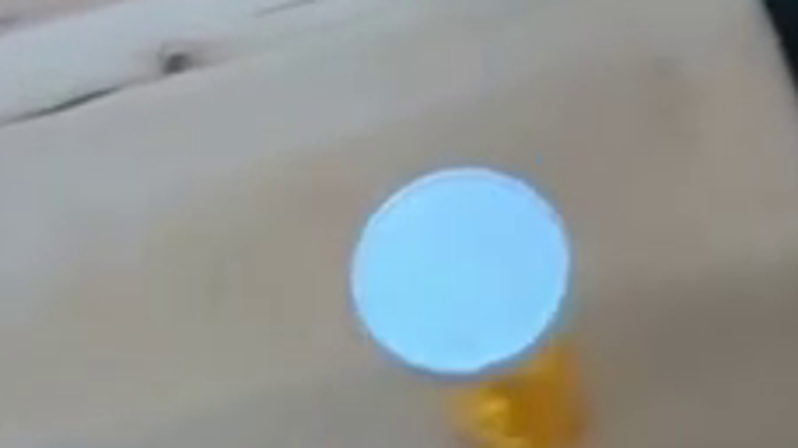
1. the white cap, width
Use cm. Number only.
2.7
